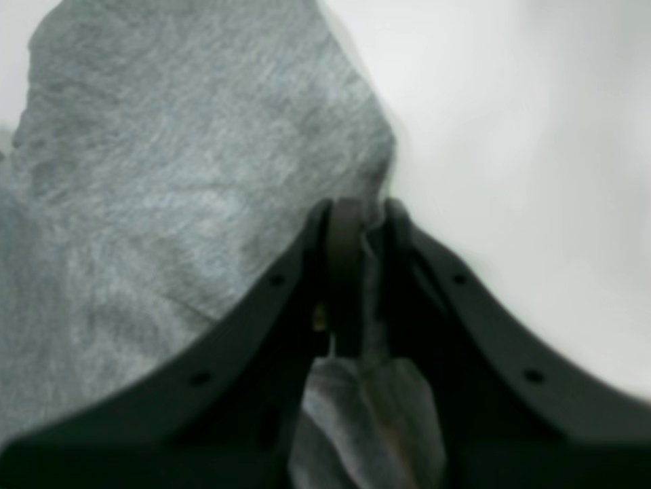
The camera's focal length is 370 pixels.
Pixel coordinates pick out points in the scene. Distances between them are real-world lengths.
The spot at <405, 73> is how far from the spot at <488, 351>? ~10.8 centimeters
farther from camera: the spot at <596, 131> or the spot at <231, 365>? the spot at <596, 131>
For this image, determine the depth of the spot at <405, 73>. ~13.3 centimeters
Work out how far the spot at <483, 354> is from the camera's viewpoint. ~6.1 centimeters
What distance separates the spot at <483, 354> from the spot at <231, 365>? ~4.2 centimeters
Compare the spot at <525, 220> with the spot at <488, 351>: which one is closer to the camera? the spot at <488, 351>
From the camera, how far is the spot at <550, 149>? ~11.0 centimeters
